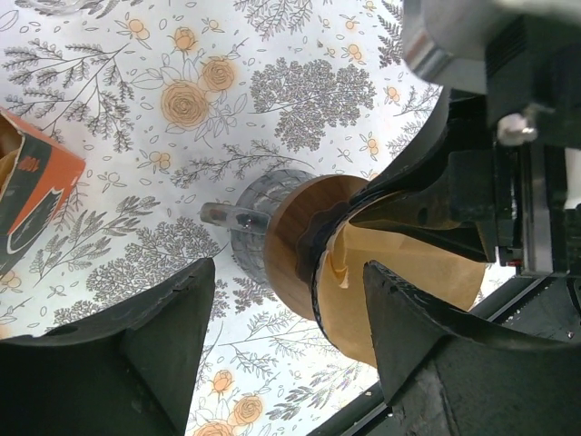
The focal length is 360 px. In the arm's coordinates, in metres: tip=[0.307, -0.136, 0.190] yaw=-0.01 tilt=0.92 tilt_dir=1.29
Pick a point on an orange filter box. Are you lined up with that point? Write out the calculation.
Orange filter box: pixel (41, 172)
Where the gripper would land, going straight down: (221, 243)
Offset right in the picture ≈ -0.114 m
Offset up in the picture ≈ 0.045 m
Picture right, in the arm's axes = (cos(yaw), sin(yaw)) = (cos(-0.01), sin(-0.01)) = (1.000, -0.010)
Picture up, in the arm's axes = (-sin(yaw), cos(yaw)) = (0.010, 1.000)
Move = offset right × picture right + offset up × picture up = -0.114 × (1.000, -0.010) + 0.045 × (0.010, 1.000) = (-0.114, 0.046) m
Target = tip + move = (0.307, -0.136) + (-0.114, 0.046) = (0.193, -0.090) m
Length of the move = √((-0.114)² + 0.046²) = 0.123 m
Lined up (within 0.02 m)? 0.123 ≥ 0.02, so no
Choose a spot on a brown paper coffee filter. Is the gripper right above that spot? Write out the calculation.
Brown paper coffee filter: pixel (440, 272)
Where the gripper would land, going straight down: (221, 243)
Offset right in the picture ≈ 0.096 m
Offset up in the picture ≈ -0.007 m
Picture right, in the arm's axes = (cos(yaw), sin(yaw)) = (cos(-0.01), sin(-0.01)) = (1.000, -0.010)
Picture up, in the arm's axes = (-sin(yaw), cos(yaw)) = (0.010, 1.000)
Move = offset right × picture right + offset up × picture up = 0.096 × (1.000, -0.010) + (-0.007) × (0.010, 1.000) = (0.096, -0.008) m
Target = tip + move = (0.307, -0.136) + (0.096, -0.008) = (0.403, -0.144) m
Length of the move = √(0.096² + (-0.008)²) = 0.096 m
Lined up (within 0.02 m)? 0.096 ≥ 0.02, so no
